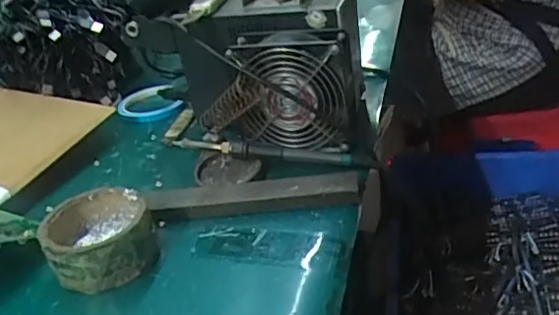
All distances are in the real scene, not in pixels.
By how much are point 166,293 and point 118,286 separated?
0.135ft

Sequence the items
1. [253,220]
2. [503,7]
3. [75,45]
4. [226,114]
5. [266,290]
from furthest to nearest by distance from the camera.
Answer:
[503,7] > [75,45] > [226,114] > [253,220] > [266,290]

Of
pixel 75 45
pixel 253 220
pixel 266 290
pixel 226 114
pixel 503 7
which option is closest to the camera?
pixel 266 290

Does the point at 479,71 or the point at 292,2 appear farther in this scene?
the point at 479,71

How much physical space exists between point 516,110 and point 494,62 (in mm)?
113

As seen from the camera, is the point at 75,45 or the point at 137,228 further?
the point at 75,45

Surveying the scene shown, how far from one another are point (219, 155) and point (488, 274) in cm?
53.3

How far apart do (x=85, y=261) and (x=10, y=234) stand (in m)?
0.084

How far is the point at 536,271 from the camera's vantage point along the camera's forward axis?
0.869 meters

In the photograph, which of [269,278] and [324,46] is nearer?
[269,278]

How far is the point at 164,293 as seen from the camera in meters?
0.446

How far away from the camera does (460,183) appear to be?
106.3 centimetres

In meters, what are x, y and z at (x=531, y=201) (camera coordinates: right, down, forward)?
(0.468, 0.081, 1.047)

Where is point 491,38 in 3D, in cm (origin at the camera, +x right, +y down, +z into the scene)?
(38.1, -21.3, 101.5)

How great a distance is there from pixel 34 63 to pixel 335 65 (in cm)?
38.4

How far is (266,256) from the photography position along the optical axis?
471mm

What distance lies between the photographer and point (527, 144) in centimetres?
112.6

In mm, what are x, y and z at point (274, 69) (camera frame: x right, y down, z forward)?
(-5, -86, 548)

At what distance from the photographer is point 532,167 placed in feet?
3.442

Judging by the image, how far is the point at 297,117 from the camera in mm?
572

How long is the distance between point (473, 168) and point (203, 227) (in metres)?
0.724

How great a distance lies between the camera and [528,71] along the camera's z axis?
1.006 m

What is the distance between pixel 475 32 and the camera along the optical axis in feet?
3.385
